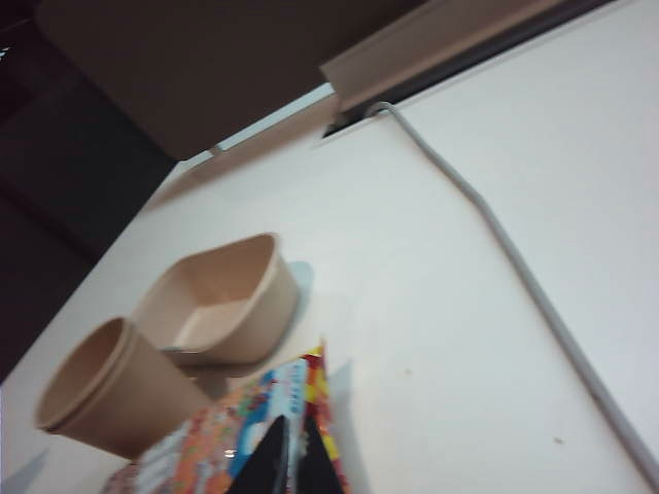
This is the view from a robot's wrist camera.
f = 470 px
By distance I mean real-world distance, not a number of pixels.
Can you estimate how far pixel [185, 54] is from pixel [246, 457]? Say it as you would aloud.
six hundred sixty-seven millimetres
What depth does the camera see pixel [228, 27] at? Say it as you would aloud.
six hundred sixty-six millimetres
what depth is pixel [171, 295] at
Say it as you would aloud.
four hundred sixty-one millimetres
